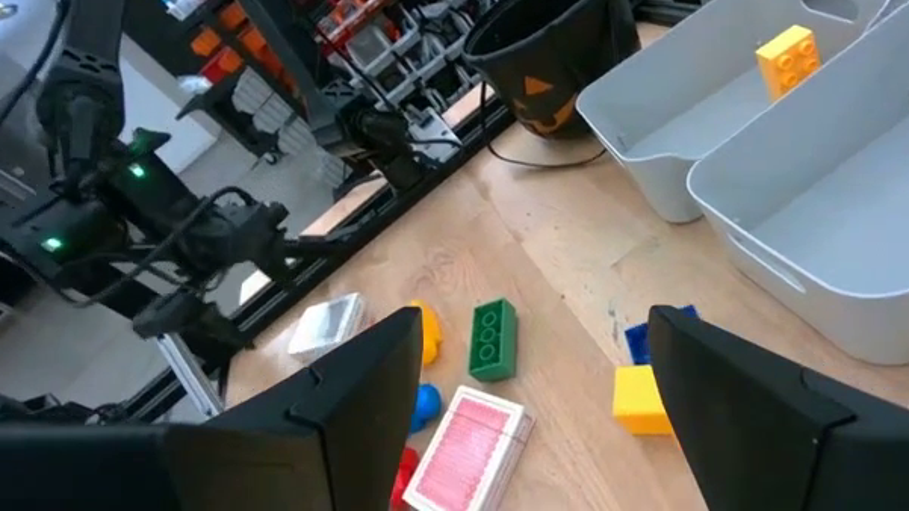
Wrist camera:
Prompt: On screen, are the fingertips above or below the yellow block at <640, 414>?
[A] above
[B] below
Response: [A]

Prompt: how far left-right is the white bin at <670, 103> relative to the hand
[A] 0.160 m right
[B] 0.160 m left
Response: [A]

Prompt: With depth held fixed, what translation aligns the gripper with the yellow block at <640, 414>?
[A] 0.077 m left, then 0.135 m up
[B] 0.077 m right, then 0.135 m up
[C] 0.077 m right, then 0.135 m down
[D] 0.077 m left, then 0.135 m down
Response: [C]

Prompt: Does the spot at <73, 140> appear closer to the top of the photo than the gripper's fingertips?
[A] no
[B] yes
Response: [B]

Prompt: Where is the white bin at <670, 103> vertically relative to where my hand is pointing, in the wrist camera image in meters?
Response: 0.017 m up

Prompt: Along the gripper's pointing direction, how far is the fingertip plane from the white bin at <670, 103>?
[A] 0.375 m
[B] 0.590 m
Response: [A]

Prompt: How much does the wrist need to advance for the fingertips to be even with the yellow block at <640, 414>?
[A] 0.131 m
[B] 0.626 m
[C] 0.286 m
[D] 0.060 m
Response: [A]

